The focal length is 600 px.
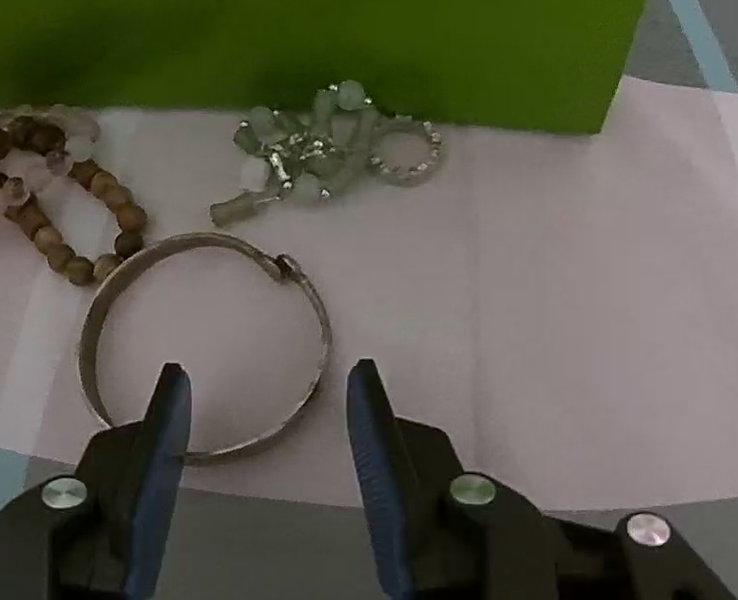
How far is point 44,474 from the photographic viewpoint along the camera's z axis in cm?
12.4

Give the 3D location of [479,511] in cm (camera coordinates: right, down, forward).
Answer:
(1.6, 3.0, 7.9)

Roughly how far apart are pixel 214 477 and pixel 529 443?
7.0 cm

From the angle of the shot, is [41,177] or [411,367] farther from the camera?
[41,177]

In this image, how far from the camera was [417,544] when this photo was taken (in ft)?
0.252

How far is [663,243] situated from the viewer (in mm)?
150

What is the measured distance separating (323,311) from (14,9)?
0.120m

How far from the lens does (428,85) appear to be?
15.1 centimetres

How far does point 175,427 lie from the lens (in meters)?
0.101

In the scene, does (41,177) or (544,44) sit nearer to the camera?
(544,44)

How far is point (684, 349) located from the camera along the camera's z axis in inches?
5.39

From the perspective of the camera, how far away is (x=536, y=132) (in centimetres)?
16.5

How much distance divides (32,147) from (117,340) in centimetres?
7.6

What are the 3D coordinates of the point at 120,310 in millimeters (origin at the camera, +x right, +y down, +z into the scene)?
(-63, 3, 143)

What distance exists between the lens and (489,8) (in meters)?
0.125

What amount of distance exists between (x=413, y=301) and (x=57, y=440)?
0.093 m

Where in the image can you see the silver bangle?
(202, 240)

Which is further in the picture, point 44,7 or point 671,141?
point 671,141
